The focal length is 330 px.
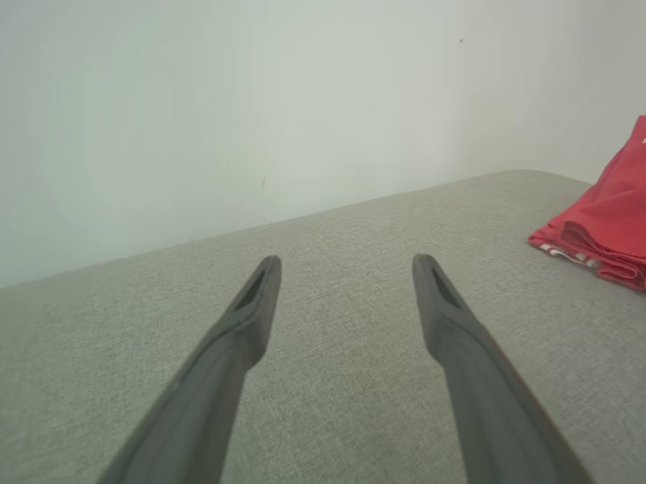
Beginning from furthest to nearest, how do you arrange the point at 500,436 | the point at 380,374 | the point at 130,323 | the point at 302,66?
the point at 302,66 → the point at 130,323 → the point at 380,374 → the point at 500,436

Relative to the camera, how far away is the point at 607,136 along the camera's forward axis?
2.935 ft

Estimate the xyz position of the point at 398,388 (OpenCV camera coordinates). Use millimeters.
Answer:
(41, 80, 171)

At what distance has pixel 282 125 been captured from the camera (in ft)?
1.699

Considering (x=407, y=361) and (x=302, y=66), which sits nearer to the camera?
(x=407, y=361)

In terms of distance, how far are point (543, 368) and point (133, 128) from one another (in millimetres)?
505

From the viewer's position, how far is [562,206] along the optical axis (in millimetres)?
379

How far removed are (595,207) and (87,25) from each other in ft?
1.837

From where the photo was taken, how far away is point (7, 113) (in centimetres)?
37.6

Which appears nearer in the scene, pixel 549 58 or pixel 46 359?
pixel 46 359

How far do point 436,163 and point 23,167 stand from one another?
25.94 inches

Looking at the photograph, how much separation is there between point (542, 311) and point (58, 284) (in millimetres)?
385

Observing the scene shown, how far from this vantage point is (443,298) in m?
0.090

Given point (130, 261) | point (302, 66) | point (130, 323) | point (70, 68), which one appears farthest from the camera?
point (302, 66)

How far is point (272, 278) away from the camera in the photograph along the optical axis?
9.6 cm

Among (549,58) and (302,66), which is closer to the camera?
(302,66)

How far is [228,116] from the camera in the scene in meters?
0.481

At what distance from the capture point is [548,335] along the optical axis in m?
0.198

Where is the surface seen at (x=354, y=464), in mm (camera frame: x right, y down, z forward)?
(14, 100, 140)

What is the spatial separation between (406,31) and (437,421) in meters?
0.588

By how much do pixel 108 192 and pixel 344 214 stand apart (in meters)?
0.319

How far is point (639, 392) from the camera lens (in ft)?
0.528

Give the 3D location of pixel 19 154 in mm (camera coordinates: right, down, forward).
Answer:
(-357, -103, 394)
